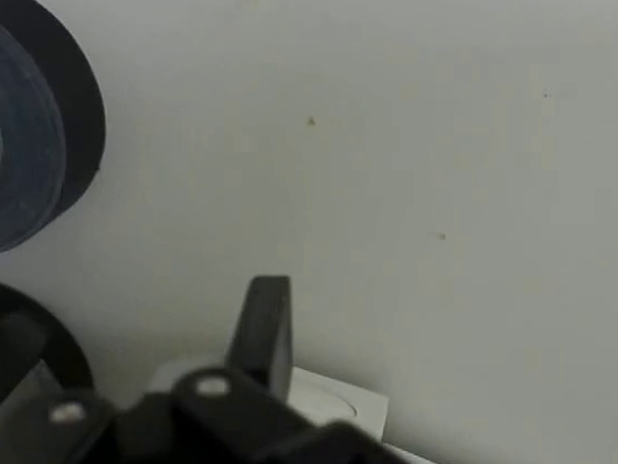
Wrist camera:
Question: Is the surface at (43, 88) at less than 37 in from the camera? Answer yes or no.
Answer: Yes.

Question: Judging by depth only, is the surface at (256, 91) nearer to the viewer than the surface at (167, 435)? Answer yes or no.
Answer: No.

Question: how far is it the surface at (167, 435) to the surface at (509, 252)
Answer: 15 in.

